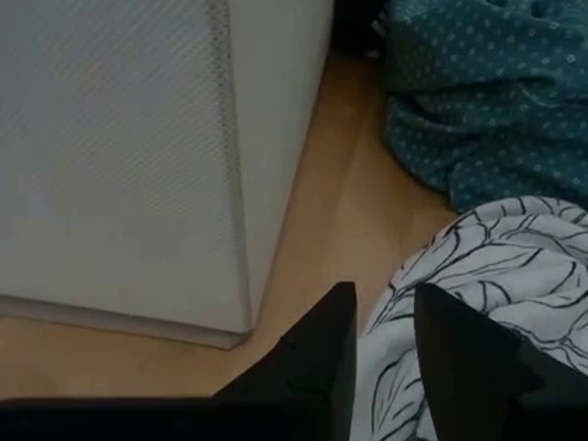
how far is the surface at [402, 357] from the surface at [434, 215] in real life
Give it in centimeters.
about 12.9 cm
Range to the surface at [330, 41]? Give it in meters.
about 0.362 m
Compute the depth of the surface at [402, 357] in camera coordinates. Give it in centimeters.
about 14.5 cm
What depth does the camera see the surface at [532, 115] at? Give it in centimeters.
about 20.2 cm
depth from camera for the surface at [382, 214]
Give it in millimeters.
about 255 mm
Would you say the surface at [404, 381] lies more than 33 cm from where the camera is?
no
